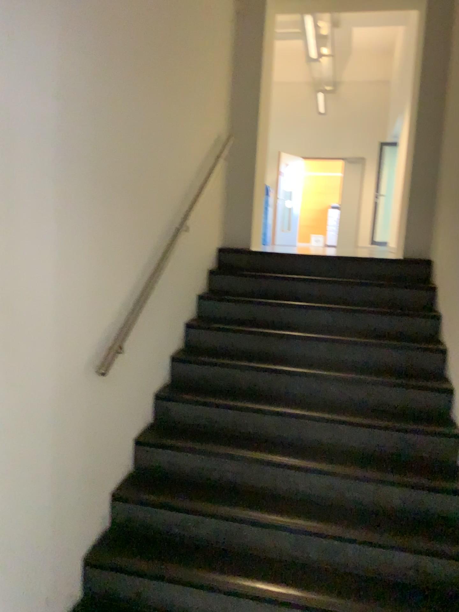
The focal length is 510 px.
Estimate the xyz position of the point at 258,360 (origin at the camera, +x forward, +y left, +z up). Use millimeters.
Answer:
(3217, -187, -389)

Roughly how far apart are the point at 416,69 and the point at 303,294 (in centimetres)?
198

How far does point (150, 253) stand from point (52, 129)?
1.02m

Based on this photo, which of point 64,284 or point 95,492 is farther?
point 95,492

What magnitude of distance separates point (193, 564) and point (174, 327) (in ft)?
4.61

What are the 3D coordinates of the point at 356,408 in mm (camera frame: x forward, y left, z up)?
(2885, -722, -620)

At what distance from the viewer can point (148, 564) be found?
2.22m

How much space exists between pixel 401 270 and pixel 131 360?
7.65 feet

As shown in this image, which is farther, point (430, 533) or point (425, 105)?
point (425, 105)

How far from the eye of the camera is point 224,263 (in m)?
4.02

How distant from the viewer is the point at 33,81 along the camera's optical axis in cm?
157

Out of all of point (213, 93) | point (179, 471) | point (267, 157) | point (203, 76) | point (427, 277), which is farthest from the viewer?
point (267, 157)

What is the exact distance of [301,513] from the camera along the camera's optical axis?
240 centimetres

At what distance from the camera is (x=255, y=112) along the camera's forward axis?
4438mm

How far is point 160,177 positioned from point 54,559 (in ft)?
6.05

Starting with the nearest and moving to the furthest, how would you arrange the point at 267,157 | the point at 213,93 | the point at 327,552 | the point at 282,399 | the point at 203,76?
1. the point at 327,552
2. the point at 282,399
3. the point at 203,76
4. the point at 213,93
5. the point at 267,157

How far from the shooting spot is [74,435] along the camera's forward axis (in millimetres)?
2023

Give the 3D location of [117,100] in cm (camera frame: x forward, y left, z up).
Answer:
(214, 47, 83)

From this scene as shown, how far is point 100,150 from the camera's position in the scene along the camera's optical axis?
204cm

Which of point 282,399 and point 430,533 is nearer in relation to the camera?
point 430,533

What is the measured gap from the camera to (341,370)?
3074 millimetres

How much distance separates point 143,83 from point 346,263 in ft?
7.43

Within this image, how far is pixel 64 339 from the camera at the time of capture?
1.89 meters
